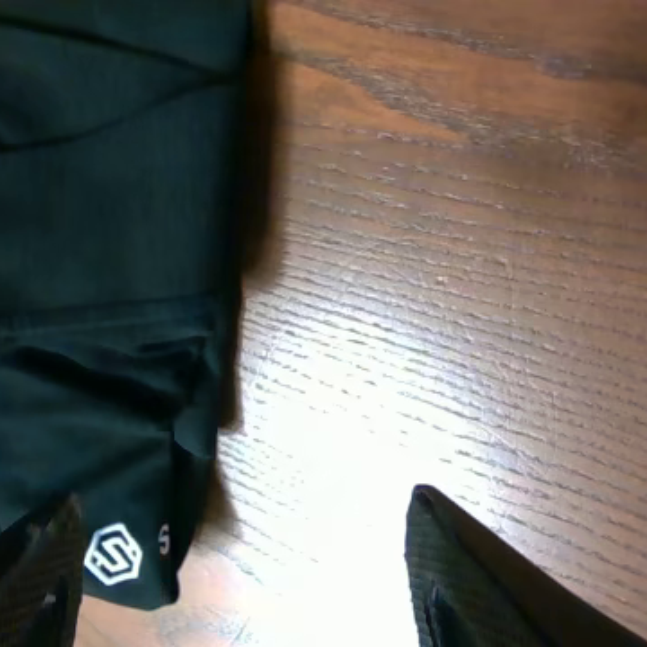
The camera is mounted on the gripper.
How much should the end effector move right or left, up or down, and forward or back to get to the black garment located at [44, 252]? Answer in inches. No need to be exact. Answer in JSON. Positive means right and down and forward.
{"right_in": -3, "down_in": -1, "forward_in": 4}
